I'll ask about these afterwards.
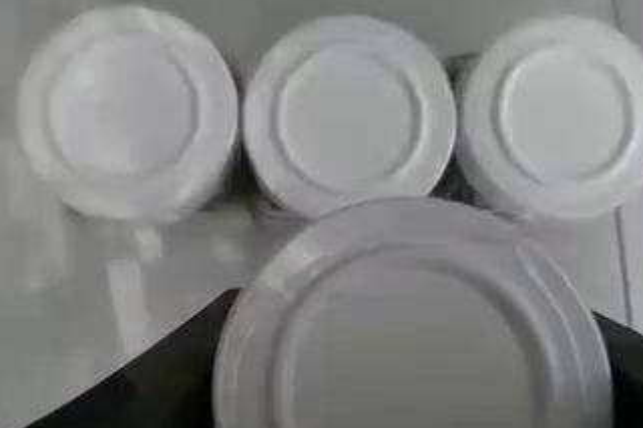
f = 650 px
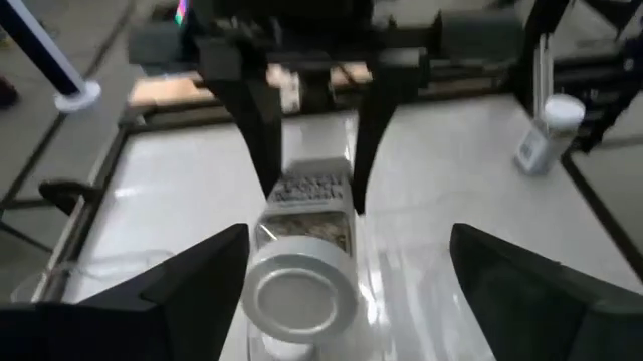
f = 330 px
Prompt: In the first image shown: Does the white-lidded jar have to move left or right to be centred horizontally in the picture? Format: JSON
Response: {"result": "right"}

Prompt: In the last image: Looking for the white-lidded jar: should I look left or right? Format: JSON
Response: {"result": "right"}

